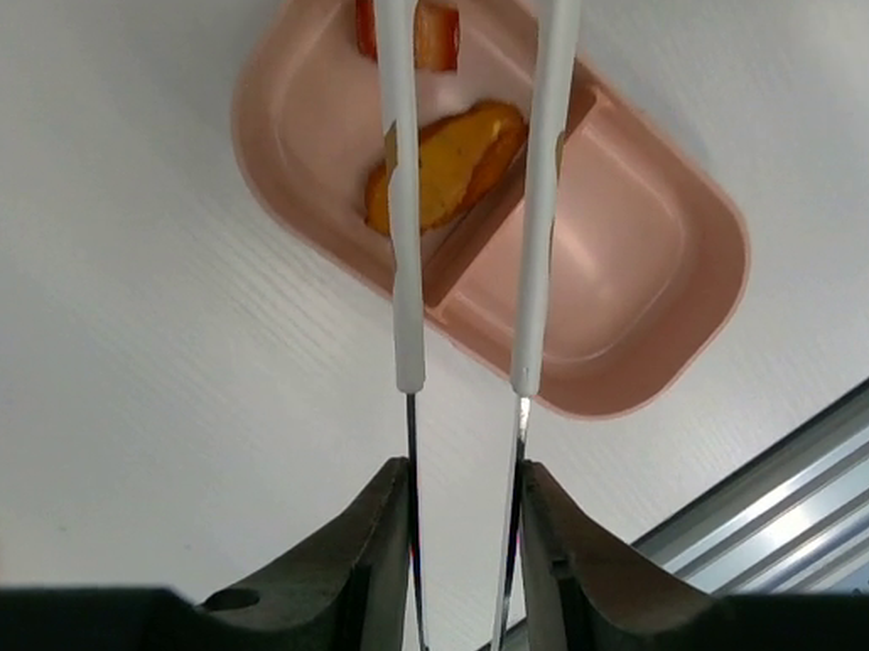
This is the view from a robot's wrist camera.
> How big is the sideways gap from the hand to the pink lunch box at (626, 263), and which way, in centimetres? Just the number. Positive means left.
-6.4
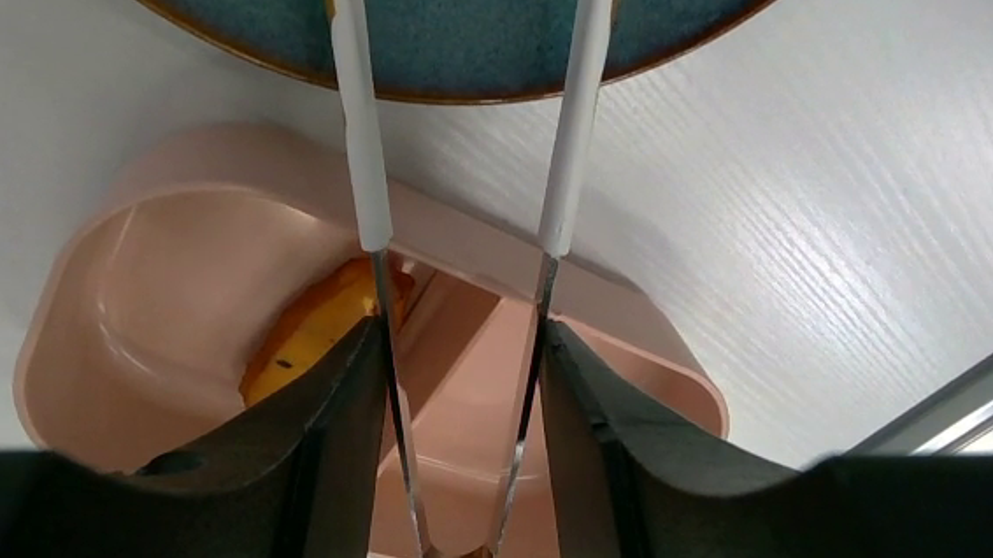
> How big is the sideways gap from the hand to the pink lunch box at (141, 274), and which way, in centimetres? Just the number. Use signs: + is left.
9.1
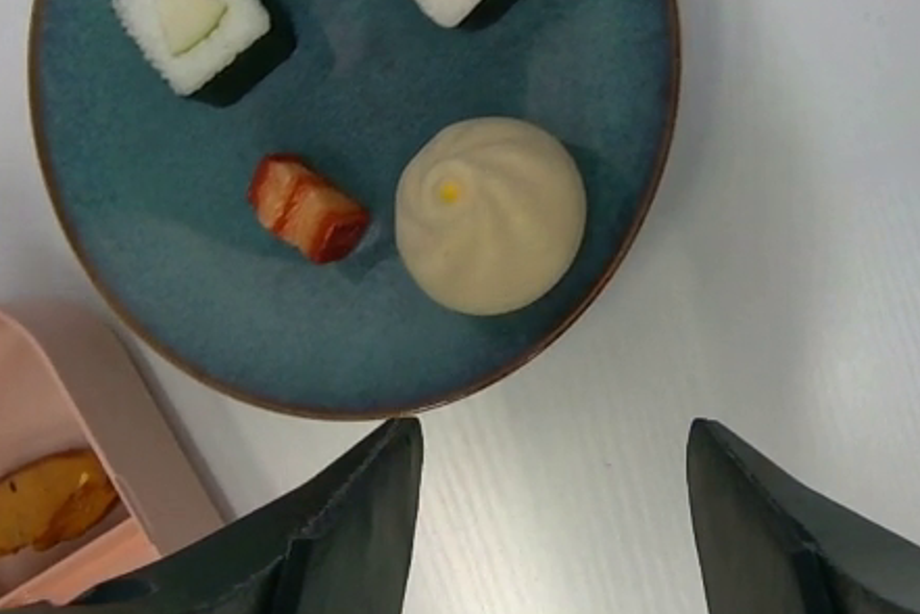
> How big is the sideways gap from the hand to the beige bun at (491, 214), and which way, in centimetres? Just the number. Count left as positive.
1.7
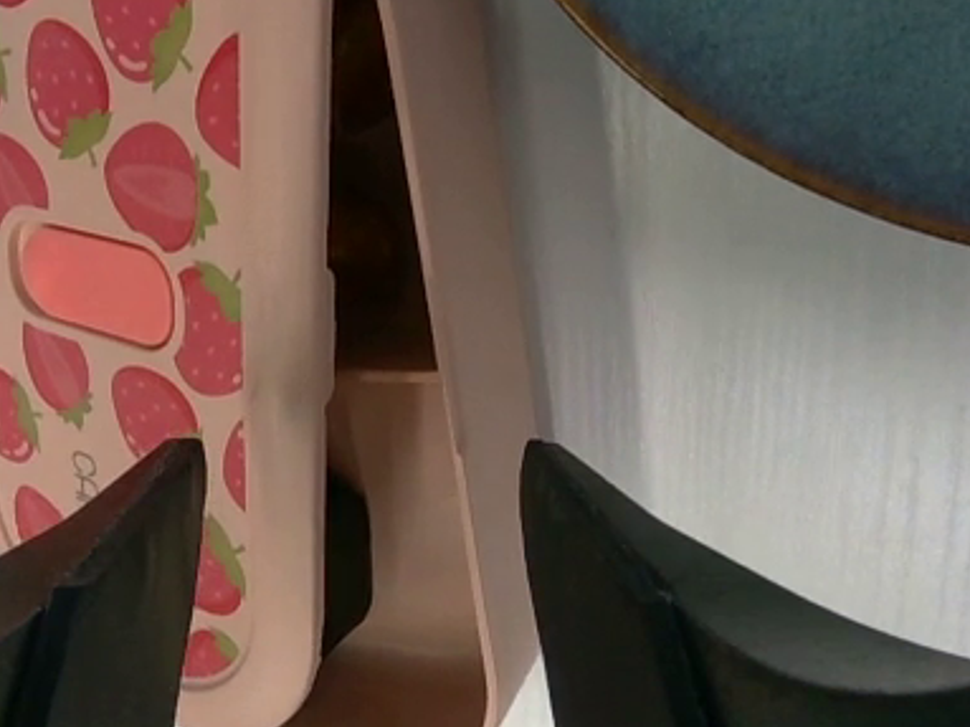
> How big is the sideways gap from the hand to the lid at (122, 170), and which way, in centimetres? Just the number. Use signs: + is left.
4.2
